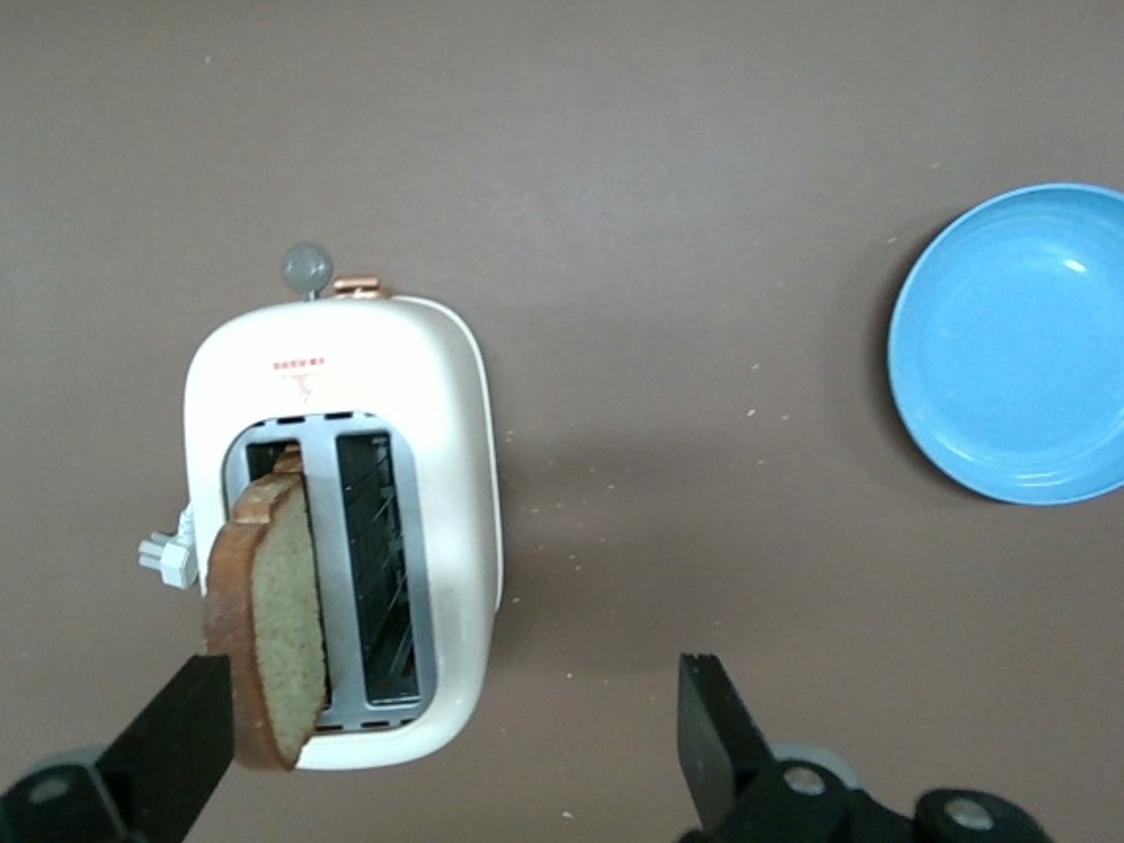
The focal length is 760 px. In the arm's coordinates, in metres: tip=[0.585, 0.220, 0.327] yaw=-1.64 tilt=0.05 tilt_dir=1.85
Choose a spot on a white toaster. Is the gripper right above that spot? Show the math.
White toaster: at (443, 490)
Going straight down, the gripper lands at: (516, 422)
Error right in the picture ≈ -0.028 m
Error up in the picture ≈ -0.006 m
Picture right, in the arm's axes = (cos(yaw), sin(yaw)) = (cos(-1.64), sin(-1.64)) = (-0.069, -0.998)
Picture up, in the arm's axes = (-sin(yaw), cos(yaw)) = (0.998, -0.069)
Move = error right · picture right + error up · picture up = -0.028 · (-0.069, -0.998) + (-0.006) · (0.998, -0.069) = (-0.004, 0.028) m
New position = tip + move = (0.585, 0.220) + (-0.004, 0.028) = (0.581, 0.248) m
Distance to move = √((-0.004)² + 0.028²) = 0.028 m
Lined up (within 0.02 m)? 0.028 ≥ 0.02, so no
